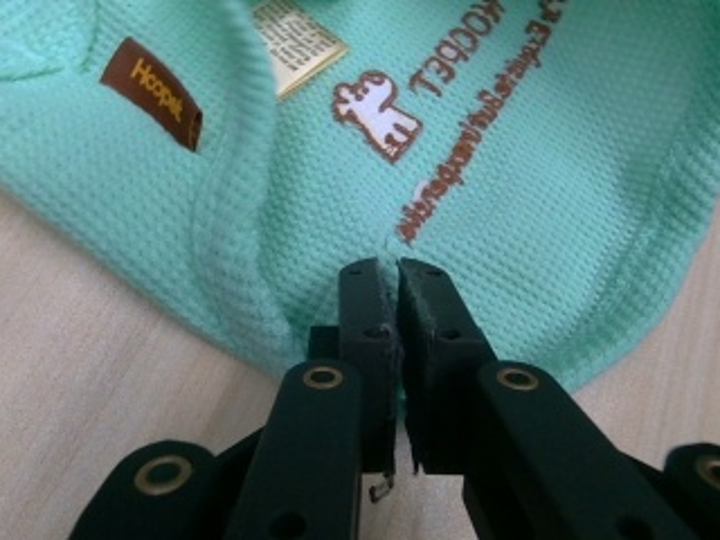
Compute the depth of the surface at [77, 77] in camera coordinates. about 9.8 cm
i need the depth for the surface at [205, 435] about 10.2 cm
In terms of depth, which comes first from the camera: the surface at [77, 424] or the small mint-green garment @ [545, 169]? the surface at [77, 424]
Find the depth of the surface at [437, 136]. about 11.9 cm
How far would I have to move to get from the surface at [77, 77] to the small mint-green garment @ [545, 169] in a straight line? about 10.7 cm
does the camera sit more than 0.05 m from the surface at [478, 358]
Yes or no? yes
